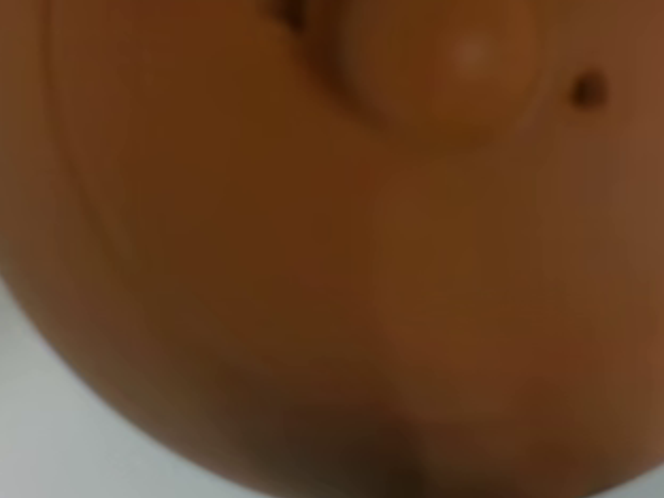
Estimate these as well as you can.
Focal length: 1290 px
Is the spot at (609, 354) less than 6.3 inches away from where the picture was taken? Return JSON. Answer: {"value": true}
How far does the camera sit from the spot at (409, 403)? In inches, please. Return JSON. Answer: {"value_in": 4}
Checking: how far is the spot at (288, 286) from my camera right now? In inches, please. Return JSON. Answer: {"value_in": 4}
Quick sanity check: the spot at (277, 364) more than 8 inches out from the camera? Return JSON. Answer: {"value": false}
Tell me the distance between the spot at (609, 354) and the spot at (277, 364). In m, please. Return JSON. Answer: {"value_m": 0.03}
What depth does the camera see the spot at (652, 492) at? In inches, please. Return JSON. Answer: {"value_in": 16}
